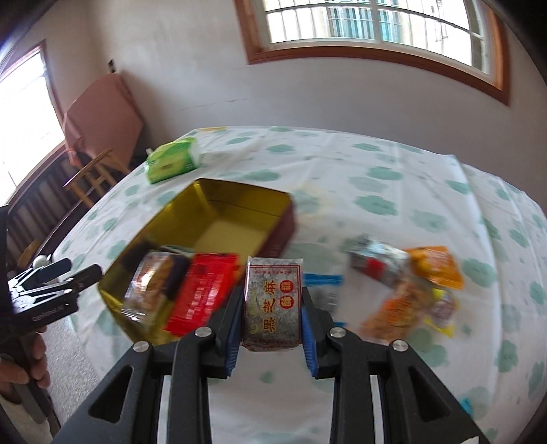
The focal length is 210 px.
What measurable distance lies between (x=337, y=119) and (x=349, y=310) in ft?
3.744

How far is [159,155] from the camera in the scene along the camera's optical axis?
437 millimetres

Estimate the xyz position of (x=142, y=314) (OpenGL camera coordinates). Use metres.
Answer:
(-0.141, -0.087, -0.191)

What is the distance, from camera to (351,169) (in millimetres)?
358

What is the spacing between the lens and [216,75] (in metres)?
1.109

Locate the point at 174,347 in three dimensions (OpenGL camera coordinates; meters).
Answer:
(-0.038, -0.045, -0.070)

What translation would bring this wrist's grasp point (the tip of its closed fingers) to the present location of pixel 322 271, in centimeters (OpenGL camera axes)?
(5.9, -0.3, -10.1)

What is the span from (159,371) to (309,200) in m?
0.295

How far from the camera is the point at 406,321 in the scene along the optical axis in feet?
0.499

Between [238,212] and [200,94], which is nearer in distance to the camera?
[238,212]

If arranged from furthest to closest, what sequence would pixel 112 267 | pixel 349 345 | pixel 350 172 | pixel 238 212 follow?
1. pixel 350 172
2. pixel 238 212
3. pixel 112 267
4. pixel 349 345

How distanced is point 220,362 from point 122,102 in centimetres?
254.9

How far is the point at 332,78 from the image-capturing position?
84.5cm

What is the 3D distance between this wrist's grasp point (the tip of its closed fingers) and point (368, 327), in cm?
10.7

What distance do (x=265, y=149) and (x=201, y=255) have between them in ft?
1.043

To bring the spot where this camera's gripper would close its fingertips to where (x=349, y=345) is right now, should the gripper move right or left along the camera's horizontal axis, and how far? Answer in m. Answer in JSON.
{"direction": "right", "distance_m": 0.029}

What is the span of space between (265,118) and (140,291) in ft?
4.343

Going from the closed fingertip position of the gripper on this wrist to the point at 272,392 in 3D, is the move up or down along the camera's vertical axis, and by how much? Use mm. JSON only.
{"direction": "down", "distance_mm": 104}

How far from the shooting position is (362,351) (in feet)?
0.206

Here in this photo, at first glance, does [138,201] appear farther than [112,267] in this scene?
Yes

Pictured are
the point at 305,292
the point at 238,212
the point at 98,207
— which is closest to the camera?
the point at 305,292

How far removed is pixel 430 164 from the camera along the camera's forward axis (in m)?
0.345

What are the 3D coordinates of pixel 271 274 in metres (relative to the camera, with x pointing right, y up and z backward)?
(0.001, -0.021, -0.112)

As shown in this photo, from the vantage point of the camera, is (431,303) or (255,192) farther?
(255,192)

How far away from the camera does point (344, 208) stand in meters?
0.292

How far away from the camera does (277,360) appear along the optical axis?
0.172 meters

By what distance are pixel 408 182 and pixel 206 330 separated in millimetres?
387
